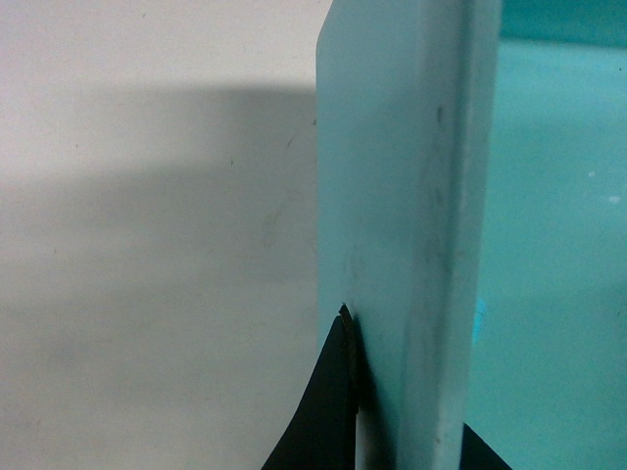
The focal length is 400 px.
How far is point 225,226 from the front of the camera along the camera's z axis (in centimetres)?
21.6

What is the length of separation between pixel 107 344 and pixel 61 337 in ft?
0.08

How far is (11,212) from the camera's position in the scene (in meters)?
0.20

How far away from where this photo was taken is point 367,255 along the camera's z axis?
0.280 feet

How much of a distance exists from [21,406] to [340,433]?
0.724 ft

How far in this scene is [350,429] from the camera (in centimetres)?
7.3

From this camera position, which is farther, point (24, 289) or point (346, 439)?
point (24, 289)

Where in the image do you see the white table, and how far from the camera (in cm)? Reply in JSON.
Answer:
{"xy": [147, 246], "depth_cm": 21.1}

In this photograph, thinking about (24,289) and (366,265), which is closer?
(366,265)

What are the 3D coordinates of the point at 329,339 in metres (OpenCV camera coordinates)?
(0.001, 0.021, 0.087)

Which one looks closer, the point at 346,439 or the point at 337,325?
the point at 346,439

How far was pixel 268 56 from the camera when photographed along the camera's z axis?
20.6 centimetres

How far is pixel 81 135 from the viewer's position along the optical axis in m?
0.20

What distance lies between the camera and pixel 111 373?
21.3 centimetres

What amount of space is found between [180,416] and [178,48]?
0.656 ft

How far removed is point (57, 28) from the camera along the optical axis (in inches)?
7.33

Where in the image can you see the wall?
(411,196)

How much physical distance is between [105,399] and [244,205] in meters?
0.13

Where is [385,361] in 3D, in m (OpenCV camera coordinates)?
(0.011, 0.021, 0.072)
